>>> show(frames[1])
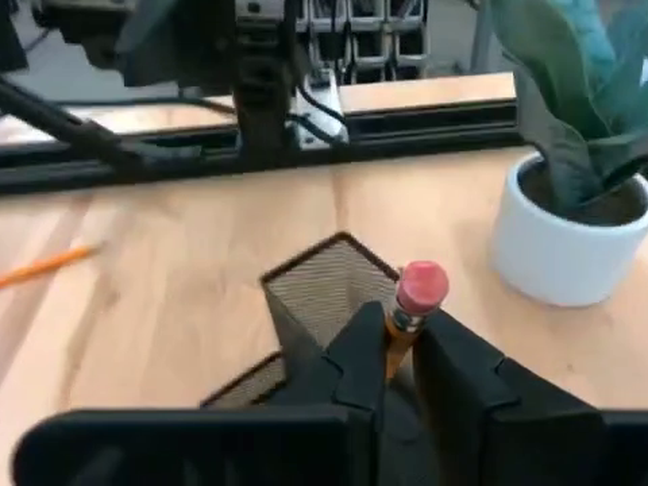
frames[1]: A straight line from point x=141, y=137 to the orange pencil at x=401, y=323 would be 45.4 cm long.
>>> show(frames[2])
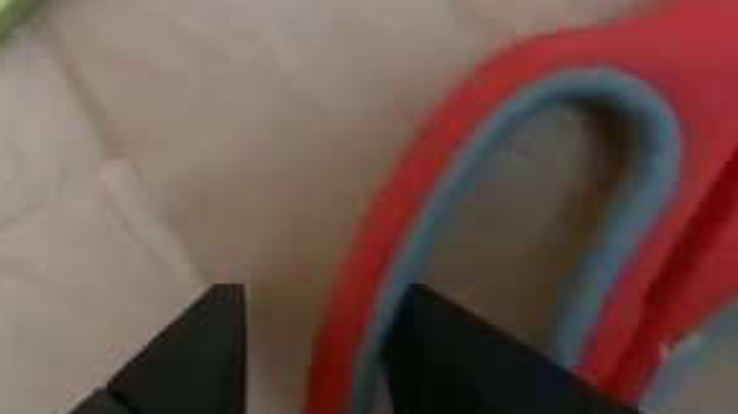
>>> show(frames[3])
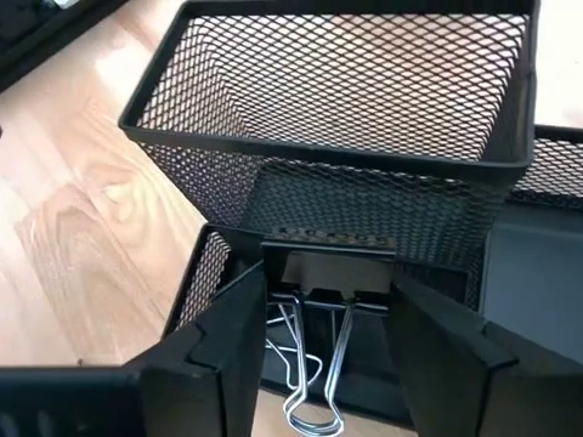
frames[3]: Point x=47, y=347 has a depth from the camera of 19.3 cm.
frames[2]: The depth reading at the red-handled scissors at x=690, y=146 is 10.2 cm.
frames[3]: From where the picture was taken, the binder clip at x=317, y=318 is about 16.5 cm away.
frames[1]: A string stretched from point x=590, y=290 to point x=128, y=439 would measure 32.1 cm.
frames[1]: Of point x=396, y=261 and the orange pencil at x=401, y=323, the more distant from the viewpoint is point x=396, y=261.
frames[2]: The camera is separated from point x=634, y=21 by 10.0 cm.
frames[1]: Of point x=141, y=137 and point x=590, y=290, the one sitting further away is point x=141, y=137.
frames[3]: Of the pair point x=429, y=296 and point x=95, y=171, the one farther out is point x=95, y=171.
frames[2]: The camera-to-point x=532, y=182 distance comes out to 10.8 cm.
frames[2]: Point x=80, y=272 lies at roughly 11.3 cm from the camera.
